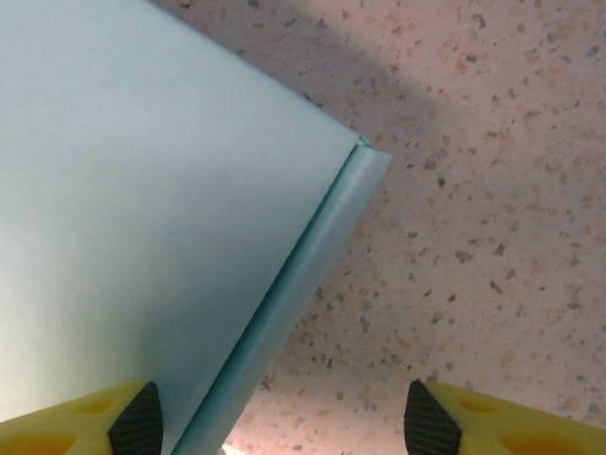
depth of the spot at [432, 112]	5.3 inches
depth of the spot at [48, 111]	3.3 inches
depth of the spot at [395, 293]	5.2 inches
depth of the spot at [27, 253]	3.4 inches
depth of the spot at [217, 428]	3.7 inches
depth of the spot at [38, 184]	3.3 inches
